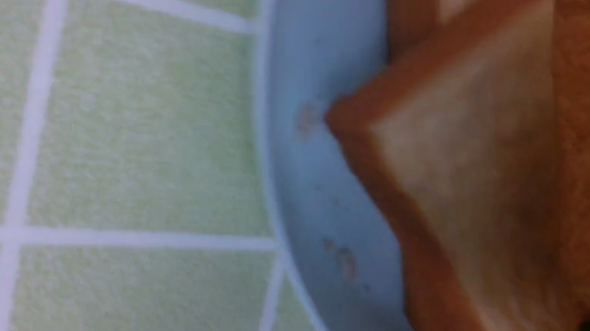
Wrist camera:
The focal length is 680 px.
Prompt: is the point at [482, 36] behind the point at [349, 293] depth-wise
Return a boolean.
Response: False

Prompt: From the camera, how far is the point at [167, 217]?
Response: 0.129 metres.

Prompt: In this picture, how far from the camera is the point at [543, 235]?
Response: 0.118 metres.

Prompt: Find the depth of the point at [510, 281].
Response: 0.119 metres.

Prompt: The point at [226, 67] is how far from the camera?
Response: 0.129 metres.

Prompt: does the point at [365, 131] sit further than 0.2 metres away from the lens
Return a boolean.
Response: False

